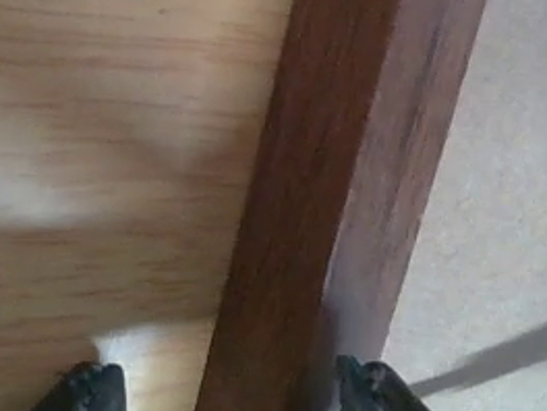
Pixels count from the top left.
range to the spot at <164, 158> - 9.0 cm
depth to the spot at <525, 389> - 16.8 cm
range to the spot at <307, 40> - 9.2 cm
